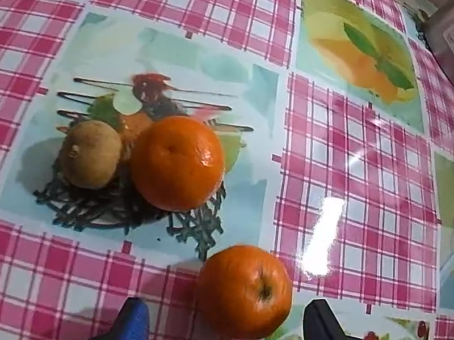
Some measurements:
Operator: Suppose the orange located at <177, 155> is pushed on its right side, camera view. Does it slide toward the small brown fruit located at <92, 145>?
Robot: Yes.
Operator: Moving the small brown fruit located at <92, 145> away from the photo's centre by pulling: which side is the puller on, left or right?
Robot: Left.
